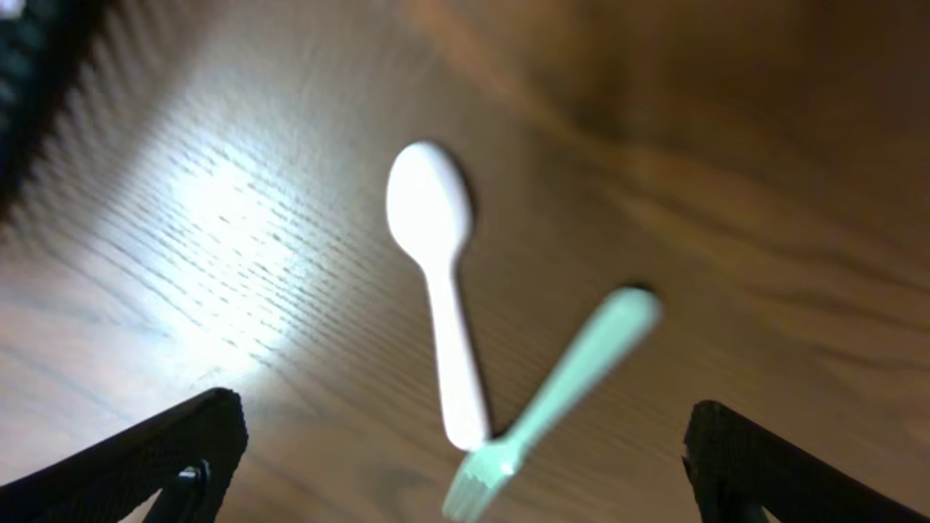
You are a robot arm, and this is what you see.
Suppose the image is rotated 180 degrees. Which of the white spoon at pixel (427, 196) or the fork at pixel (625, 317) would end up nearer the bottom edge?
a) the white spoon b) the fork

a

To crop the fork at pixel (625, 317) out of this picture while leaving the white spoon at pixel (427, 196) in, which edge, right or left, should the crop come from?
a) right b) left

a

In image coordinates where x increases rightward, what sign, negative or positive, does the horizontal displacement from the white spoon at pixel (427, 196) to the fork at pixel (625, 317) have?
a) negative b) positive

b

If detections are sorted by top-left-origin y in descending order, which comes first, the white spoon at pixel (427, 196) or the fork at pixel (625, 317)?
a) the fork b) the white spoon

a

